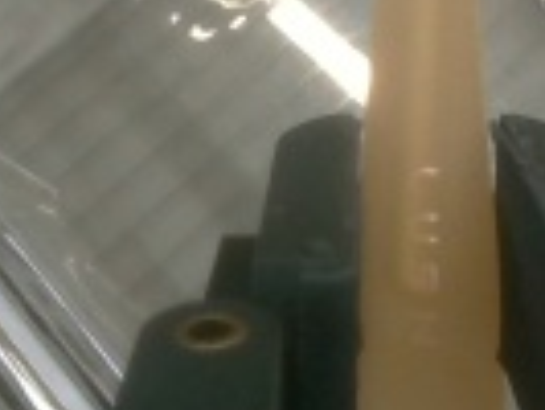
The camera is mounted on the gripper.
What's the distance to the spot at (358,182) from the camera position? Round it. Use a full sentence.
The camera's distance to the spot at (358,182) comes out to 8 centimetres.
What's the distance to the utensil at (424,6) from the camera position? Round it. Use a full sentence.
The camera's distance to the utensil at (424,6) comes out to 8 centimetres.
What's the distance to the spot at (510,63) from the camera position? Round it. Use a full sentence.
The camera's distance to the spot at (510,63) comes out to 20 centimetres.
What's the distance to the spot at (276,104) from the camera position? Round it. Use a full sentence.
The camera's distance to the spot at (276,104) comes out to 21 centimetres.
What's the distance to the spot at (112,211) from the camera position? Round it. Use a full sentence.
The camera's distance to the spot at (112,211) comes out to 21 centimetres.
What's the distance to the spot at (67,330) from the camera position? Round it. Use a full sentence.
The camera's distance to the spot at (67,330) comes out to 20 centimetres.
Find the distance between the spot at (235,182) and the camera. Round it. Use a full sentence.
Along the camera's viewing axis, the spot at (235,182) is 20 centimetres out.
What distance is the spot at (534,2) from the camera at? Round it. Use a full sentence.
Along the camera's viewing axis, the spot at (534,2) is 20 centimetres out.
